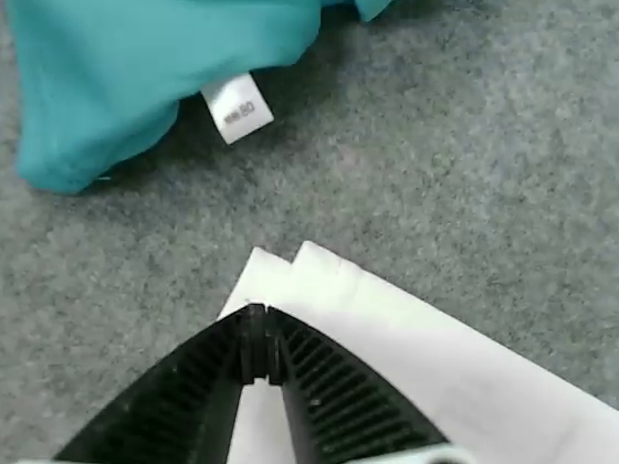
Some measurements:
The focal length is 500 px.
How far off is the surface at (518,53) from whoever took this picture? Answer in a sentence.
The distance between the lens and the surface at (518,53) is 17.9 cm.
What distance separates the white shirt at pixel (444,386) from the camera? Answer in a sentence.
By my estimate, the white shirt at pixel (444,386) is 15.5 cm from the camera.
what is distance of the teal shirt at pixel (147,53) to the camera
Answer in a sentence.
The teal shirt at pixel (147,53) sits 11.7 cm from the camera.
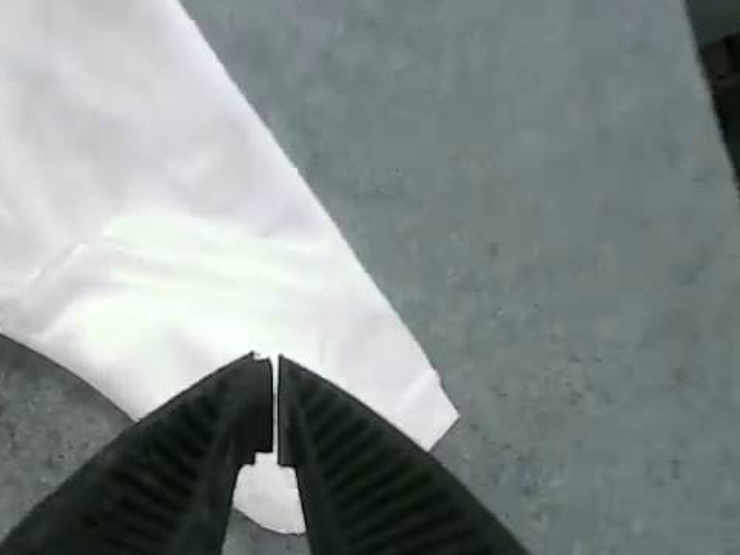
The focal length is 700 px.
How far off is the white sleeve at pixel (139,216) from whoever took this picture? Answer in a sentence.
The distance between the lens and the white sleeve at pixel (139,216) is 28.2 cm.
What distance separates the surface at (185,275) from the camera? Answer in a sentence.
By my estimate, the surface at (185,275) is 28.8 cm from the camera.
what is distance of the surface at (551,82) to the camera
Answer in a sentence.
The surface at (551,82) sits 36.5 cm from the camera.
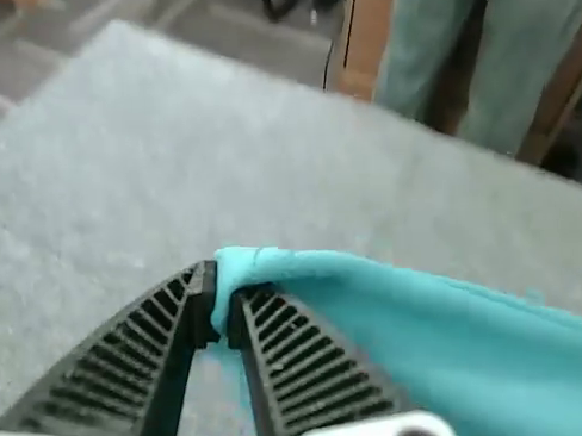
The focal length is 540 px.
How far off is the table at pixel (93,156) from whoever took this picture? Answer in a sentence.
The distance between the lens and the table at pixel (93,156) is 56.5 cm.
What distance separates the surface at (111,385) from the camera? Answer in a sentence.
By my estimate, the surface at (111,385) is 8.9 cm from the camera.
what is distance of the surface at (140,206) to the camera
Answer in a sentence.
The surface at (140,206) sits 52.6 cm from the camera.
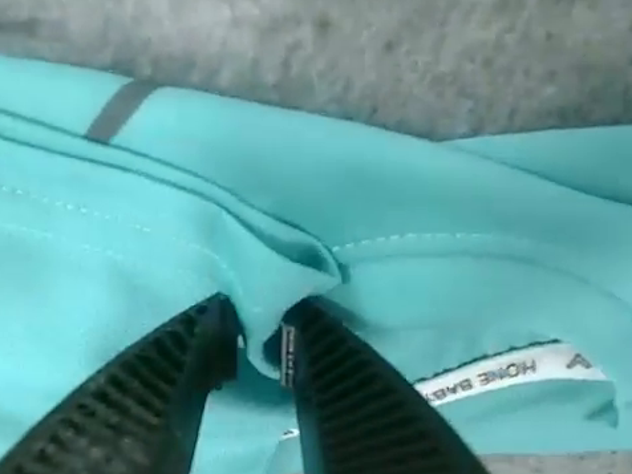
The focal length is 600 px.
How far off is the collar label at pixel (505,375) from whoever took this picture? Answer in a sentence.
The distance between the lens and the collar label at pixel (505,375) is 13.7 cm.
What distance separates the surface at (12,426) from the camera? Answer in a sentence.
By my estimate, the surface at (12,426) is 12.4 cm from the camera.
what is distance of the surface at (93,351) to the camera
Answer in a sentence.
The surface at (93,351) sits 12.2 cm from the camera.
